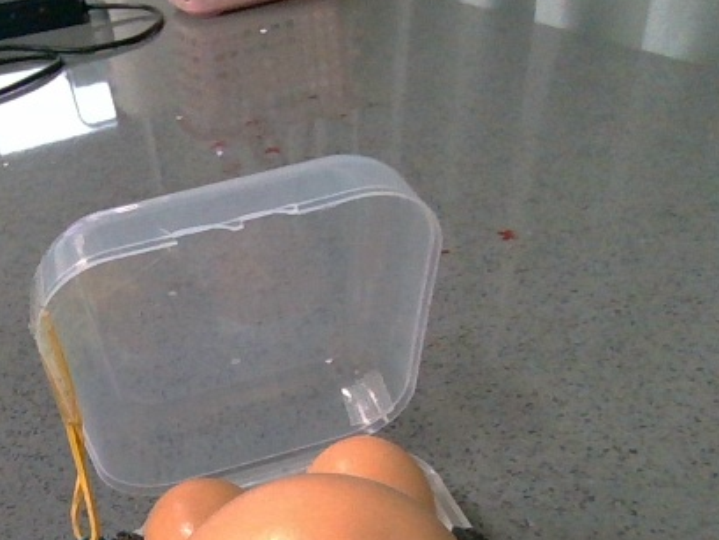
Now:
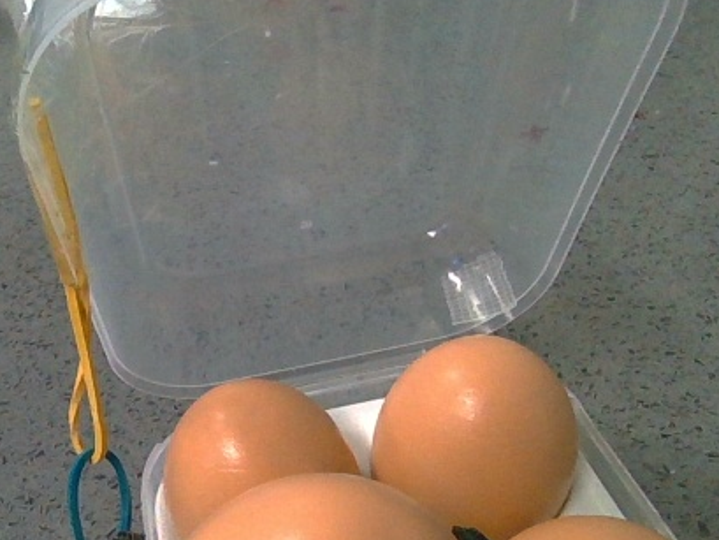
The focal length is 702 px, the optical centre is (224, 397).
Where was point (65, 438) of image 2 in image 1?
[63, 532]
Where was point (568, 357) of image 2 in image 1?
[455, 440]
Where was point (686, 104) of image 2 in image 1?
[550, 225]
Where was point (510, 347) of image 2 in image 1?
[378, 443]
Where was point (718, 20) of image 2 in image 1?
[576, 152]
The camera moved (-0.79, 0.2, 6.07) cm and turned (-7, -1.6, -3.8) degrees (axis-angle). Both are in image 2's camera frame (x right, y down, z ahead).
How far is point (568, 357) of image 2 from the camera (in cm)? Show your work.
Match in image 1: (455, 440)
Lens distortion: small
With the camera's turn undone = (455, 440) rotated by (7, 1.6, 3.8) degrees = (476, 370)
Disparity in x = 476 − 568 = -92 px
Pixels from centre = 476 − 224 = 252 px
Depth = (focal length × move right − pixels from centre × move ahead) / disparity = (702 × (-0.79) − 252 × 6.07) / (-92) = (-554.58 − 1529.64) / (-92) = -2084.22 / (-92) = 22.7 cm
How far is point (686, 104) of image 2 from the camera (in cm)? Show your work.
Match in image 1: (550, 225)
Lens distortion: small
With the camera's turn undone = (550, 225) rotated by (7, 1.6, 3.8) degrees = (601, 152)
Disparity in x = 601 − 686 = -85 px
Pixels from centre = 601 − 224 = 377 px
Depth = (focal length × move right − pixels from centre × move ahead) / disparity = (702 × (-0.79) − 377 × 6.07) / (-85) = (-554.58 − 2288.39) / (-85) = -2842.97 / (-85) = 33.4 cm
